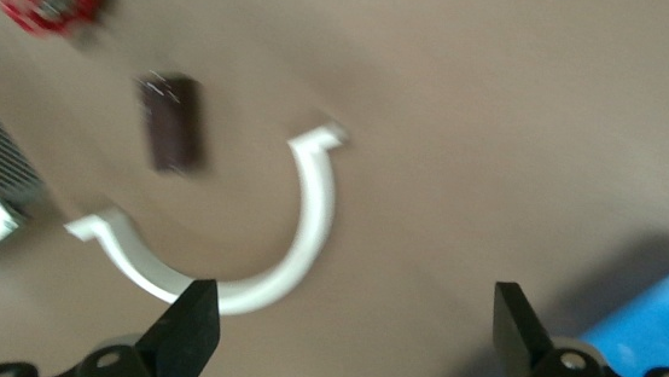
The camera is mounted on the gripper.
If a hook dragged the brown electrolytic capacitor at [170, 97] horizontally until it lined up with the picture's centre, would it move left or right? right
A graduated filter darkens the photo progressively toward its bottom edge. Which of the brown electrolytic capacitor at [170, 97] or the white curved bracket at [111, 227] gets darkened more? the white curved bracket
If the photo is revealed on screen with a downward wipe, which of the brown electrolytic capacitor at [170, 97] or the white curved bracket at [111, 227] shows up first? the brown electrolytic capacitor
If the white curved bracket at [111, 227] is the target, is a leftward correction in the camera view the wrong move? no
